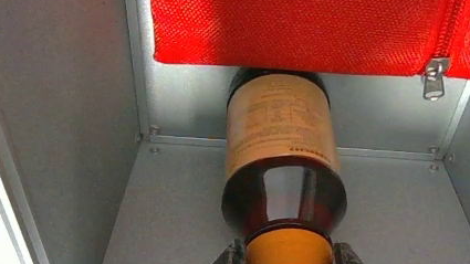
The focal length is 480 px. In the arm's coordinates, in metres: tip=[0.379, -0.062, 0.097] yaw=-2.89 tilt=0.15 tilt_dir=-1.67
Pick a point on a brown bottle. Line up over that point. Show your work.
Brown bottle: pixel (285, 192)
Where the gripper would land: (289, 250)
Offset right in the picture ≈ 0.000 m
Offset up in the picture ≈ 0.008 m
Picture right, in the arm's axes = (cos(yaw), sin(yaw)) = (cos(-2.89), sin(-2.89)) = (-0.969, -0.249)
Picture up, in the arm's axes = (-sin(yaw), cos(yaw)) = (0.249, -0.969)
Move = offset right × picture right + offset up × picture up = 0.000 × (-0.969, -0.249) + 0.008 × (0.249, -0.969) = (0.002, -0.008) m
Goal = tip + move = (0.379, -0.062) + (0.002, -0.008) = (0.381, -0.070) m
Length of the move = √(0.002² + (-0.008)²) = 0.008 m
Already lined up (within 0.02 m)? 0.008 < 0.02, so yes
